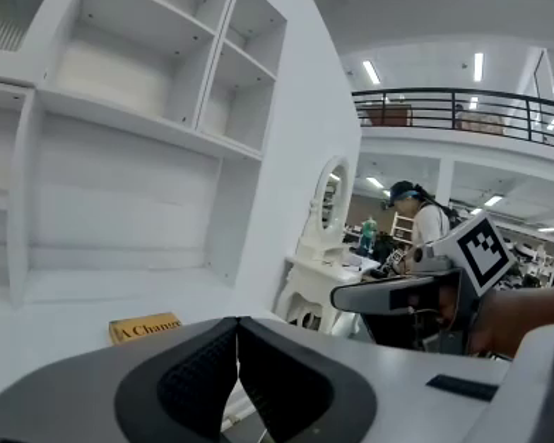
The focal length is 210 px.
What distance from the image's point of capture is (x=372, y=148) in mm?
4090

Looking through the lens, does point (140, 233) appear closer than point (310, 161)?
Yes

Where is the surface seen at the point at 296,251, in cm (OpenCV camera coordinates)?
(14.8, 23.3, 164.8)

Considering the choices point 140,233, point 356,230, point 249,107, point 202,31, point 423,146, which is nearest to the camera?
point 202,31

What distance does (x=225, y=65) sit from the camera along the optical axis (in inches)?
25.83

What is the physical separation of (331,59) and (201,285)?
6.170 feet

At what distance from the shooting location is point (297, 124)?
1264 millimetres

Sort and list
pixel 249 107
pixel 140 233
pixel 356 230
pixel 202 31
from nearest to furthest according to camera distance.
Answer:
1. pixel 202 31
2. pixel 140 233
3. pixel 249 107
4. pixel 356 230

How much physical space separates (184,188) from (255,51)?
700mm

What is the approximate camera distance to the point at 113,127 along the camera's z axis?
536 millimetres

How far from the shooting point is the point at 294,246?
1.605 m

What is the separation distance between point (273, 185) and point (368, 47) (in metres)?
4.997

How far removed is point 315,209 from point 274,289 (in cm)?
68.7

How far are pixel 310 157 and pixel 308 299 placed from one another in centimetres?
98.5

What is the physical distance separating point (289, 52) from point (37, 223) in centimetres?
144.3

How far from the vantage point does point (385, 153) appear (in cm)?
396.6

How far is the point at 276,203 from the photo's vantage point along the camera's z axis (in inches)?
50.07

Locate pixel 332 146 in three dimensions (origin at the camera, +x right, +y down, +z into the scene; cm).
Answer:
(48.3, -63.1, 175.3)

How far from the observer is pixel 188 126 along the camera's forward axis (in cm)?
53.2

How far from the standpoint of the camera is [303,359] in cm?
6.6

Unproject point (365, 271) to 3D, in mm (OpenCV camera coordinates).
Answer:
(674, 378, 1594)

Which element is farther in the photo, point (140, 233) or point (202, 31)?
point (140, 233)
